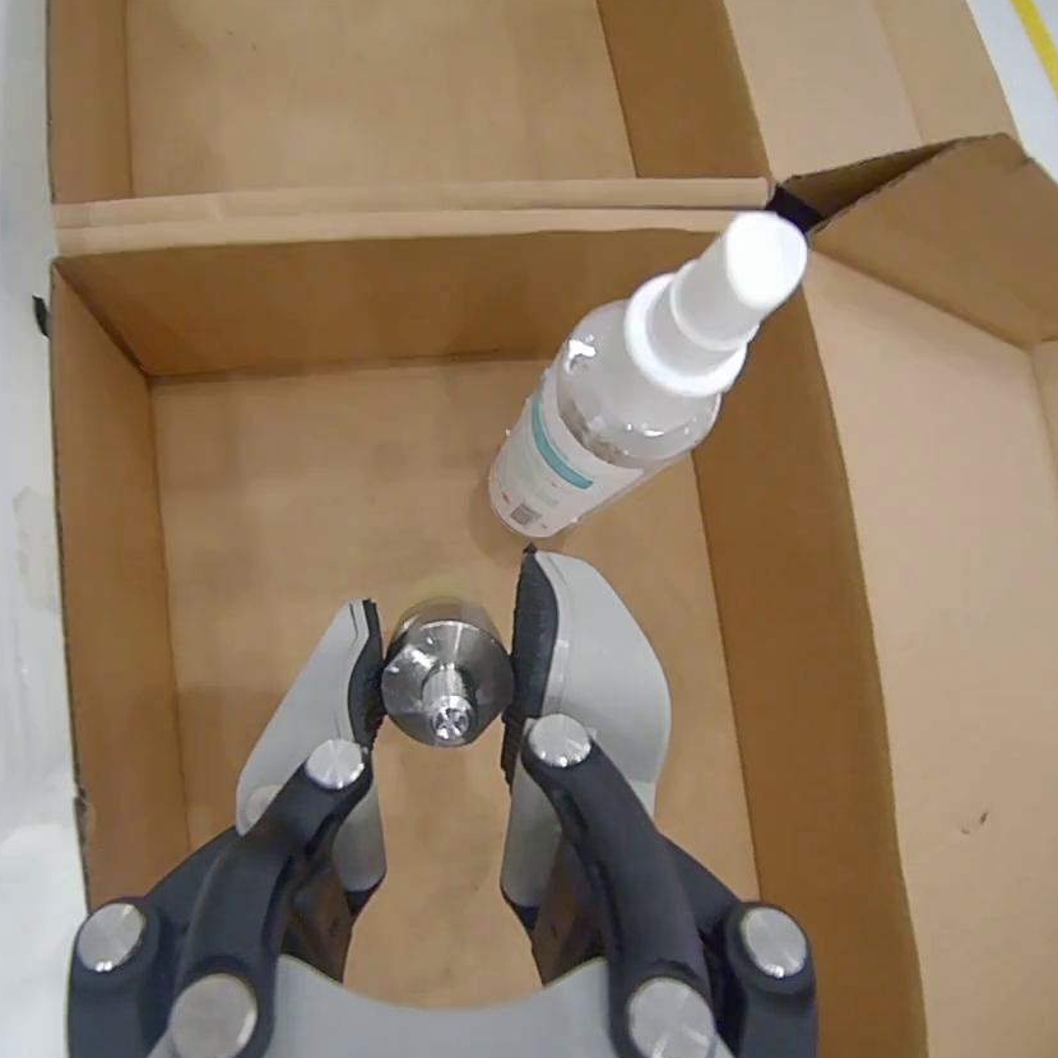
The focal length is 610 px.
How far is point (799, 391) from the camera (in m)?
0.19
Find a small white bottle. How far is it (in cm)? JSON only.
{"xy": [635, 388], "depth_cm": 12.4}
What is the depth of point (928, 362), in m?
0.22
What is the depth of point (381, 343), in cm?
21.8
